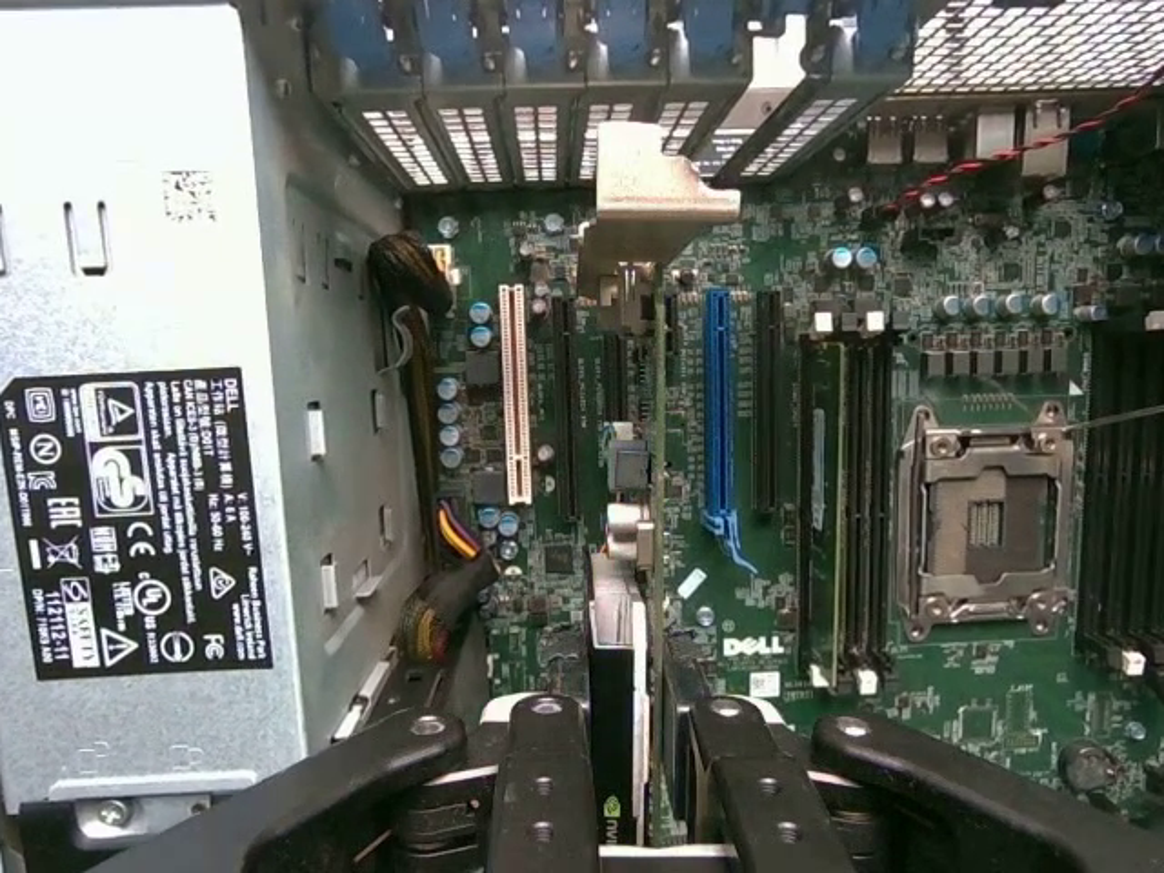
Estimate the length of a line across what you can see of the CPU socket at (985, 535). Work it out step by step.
Actual span ≈ 8.2 cm
Endpoints: (983, 428), (988, 619)
Span in pixels = √((988 - 983)² + (619 - 428)²) = 191 px
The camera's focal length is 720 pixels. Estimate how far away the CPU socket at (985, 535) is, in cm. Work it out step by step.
Distance from the camera = focal length × actual span / span in pixels = 720 × 8.2 / 191 = 30.9 cm
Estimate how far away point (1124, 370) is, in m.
0.295
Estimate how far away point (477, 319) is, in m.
0.280
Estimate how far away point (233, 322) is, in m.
0.143
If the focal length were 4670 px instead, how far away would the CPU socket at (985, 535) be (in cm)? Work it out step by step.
Distance from the camera = focal length × actual span / span in pixels = 4670 × 8.2 / 191 = 200.5 cm
